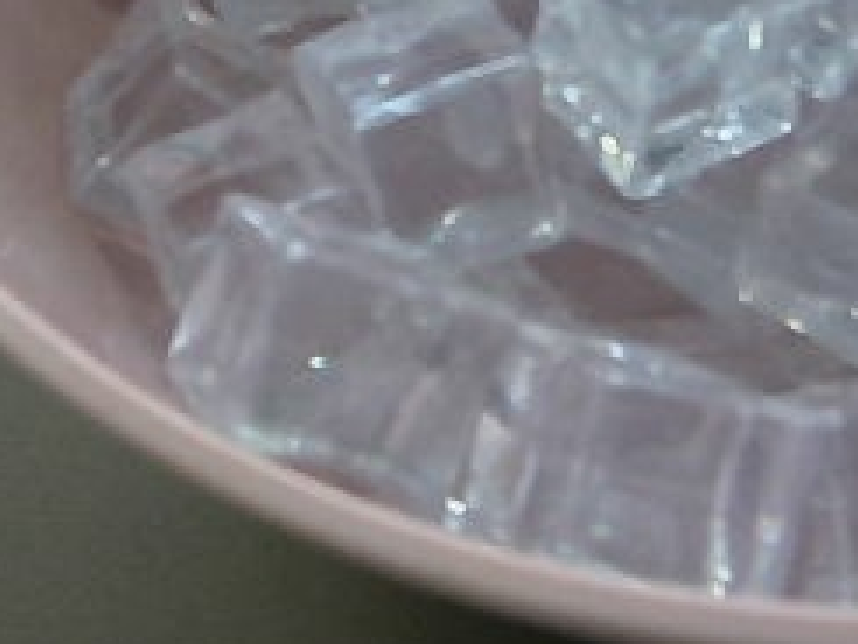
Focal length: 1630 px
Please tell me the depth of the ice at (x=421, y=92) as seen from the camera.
Its depth is about 16.7 cm.

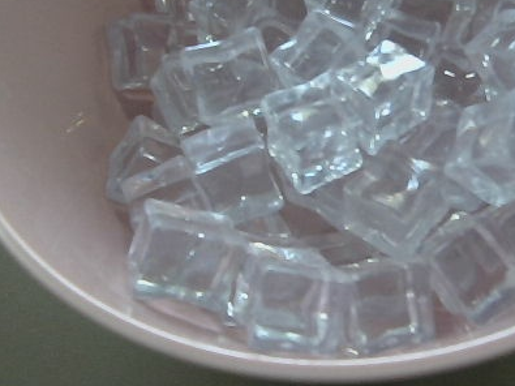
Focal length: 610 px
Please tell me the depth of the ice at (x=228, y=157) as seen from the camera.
Its depth is about 17.5 cm.

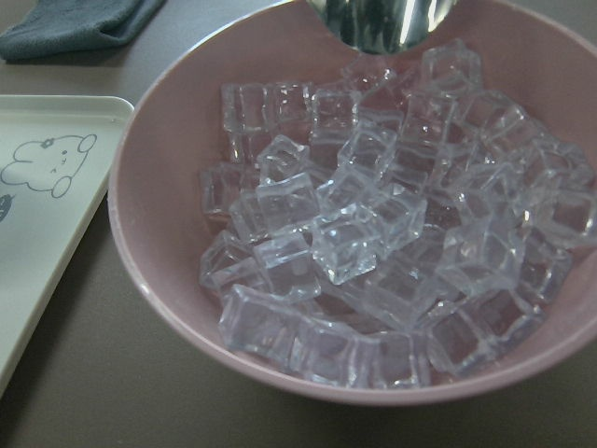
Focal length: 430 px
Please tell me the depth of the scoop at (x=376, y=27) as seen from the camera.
Its depth is about 21.3 cm.

